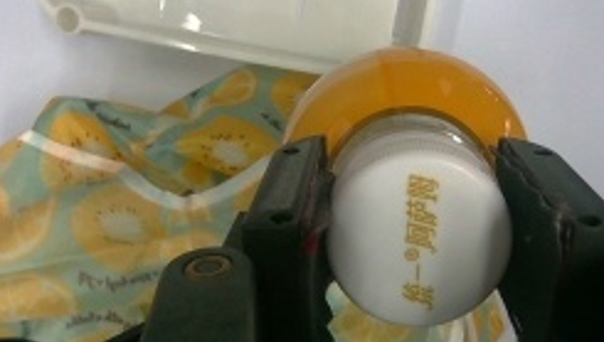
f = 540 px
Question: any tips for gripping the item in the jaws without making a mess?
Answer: hold it firmly but don't squeeze too hard, and keep it upright in case the lid is loose.

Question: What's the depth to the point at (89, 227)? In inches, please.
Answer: Around 10.4 in.

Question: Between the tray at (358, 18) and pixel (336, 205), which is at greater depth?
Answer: I think the tray at (358, 18).

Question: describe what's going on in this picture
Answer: a dark gripper has its fingers on either side of a bottle with a white cap and orange contents. behind it there's a crumpled green item with a yellow fruit print, and a white plastic tray or bin sits at the top. the surface underneath looks pale.

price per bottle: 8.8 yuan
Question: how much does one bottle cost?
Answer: 8.8 yuan

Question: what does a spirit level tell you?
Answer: it shows whether a surface is perfectly horizontal or vertical.

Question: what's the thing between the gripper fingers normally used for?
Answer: holding a drink

